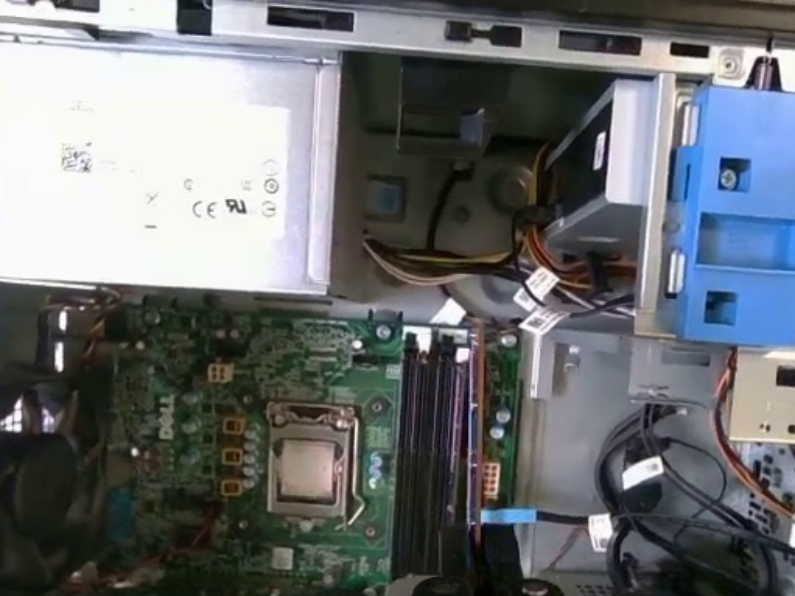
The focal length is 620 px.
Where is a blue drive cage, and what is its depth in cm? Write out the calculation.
Position in the image: (744, 179)
Opposite edges: (729, 342), (752, 91)
Span in pixels = sqrt((752 - 729)^2 + (342 - 91)^2) = 252 px
Physical span ≈ 8.1 cm
Distance from the camera = focal length * physical span / span in pixels = 620 * 8.1 / 252 = 19.9 cm
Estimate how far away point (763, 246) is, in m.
0.208
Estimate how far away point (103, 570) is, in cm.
35.3
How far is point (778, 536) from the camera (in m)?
0.345
